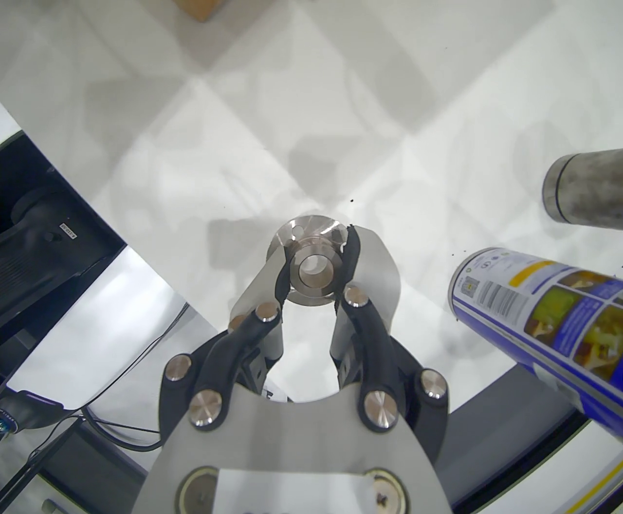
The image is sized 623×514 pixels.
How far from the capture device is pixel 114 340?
0.439 m

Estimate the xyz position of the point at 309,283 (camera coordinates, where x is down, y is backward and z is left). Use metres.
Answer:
(0.019, -0.124, -0.003)

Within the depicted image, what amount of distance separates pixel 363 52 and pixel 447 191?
4.18 inches

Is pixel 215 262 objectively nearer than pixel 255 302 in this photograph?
No

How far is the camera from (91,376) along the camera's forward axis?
44.8 centimetres

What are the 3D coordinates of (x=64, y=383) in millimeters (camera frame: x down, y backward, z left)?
(274, -435, 479)

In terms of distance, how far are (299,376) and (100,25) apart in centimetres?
28.1

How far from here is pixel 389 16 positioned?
13.7 cm

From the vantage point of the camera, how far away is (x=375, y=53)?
0.462ft

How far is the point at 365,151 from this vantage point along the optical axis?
0.152 meters

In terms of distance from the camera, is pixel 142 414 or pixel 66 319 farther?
pixel 142 414

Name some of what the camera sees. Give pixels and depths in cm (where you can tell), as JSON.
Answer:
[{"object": "dull grey cylinder", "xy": [583, 193]}, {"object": "blue can", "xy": [535, 312], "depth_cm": 10.9}, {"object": "white table", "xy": [340, 98], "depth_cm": 14.6}, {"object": "small steel fitting", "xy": [312, 266], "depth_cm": 12.3}]

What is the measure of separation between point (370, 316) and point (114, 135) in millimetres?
187

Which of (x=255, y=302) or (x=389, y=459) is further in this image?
(x=255, y=302)

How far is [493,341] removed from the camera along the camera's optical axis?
0.139 m

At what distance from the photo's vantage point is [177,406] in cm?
6.5

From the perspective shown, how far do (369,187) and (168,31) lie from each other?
0.161 meters

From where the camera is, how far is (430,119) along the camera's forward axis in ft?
0.489
